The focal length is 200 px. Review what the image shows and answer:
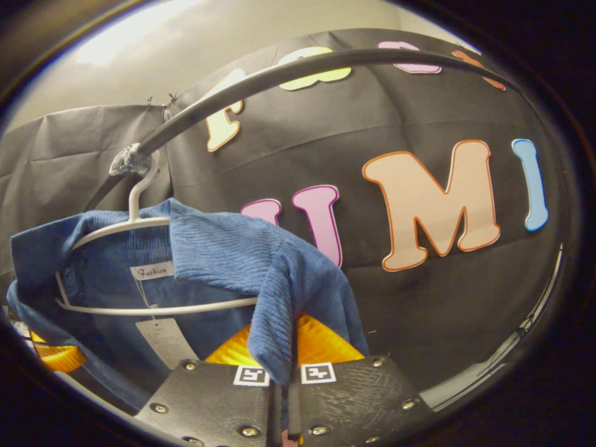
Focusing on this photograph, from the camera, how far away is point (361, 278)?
473 mm

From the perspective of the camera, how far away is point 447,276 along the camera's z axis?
1.260ft

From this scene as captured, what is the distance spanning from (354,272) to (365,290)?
65 millimetres

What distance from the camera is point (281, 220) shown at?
540 millimetres

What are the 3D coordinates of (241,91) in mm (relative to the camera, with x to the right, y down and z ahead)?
(-39, -112, 113)

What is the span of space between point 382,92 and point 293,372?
617mm

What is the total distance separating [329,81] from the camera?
435mm

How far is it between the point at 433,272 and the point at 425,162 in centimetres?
30.0

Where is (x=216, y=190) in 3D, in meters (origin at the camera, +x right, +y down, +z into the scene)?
(-0.267, -0.126, 0.607)

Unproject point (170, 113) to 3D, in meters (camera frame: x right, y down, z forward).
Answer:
(-0.618, -0.634, 0.694)

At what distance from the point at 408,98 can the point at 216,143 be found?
617mm

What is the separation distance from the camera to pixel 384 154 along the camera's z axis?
0.403m

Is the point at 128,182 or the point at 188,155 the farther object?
the point at 188,155

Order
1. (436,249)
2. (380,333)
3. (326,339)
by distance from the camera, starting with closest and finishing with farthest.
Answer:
(326,339), (436,249), (380,333)

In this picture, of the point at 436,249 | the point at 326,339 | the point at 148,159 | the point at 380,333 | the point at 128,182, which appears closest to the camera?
the point at 326,339

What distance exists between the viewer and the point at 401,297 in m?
0.436

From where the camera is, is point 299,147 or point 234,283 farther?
point 299,147

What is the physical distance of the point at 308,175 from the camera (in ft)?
1.606

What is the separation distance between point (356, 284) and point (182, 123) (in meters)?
0.512

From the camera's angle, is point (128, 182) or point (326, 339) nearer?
point (326, 339)

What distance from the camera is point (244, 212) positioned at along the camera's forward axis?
1.877 ft

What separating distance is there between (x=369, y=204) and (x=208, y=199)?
506mm

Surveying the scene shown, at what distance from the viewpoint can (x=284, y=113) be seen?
493 mm
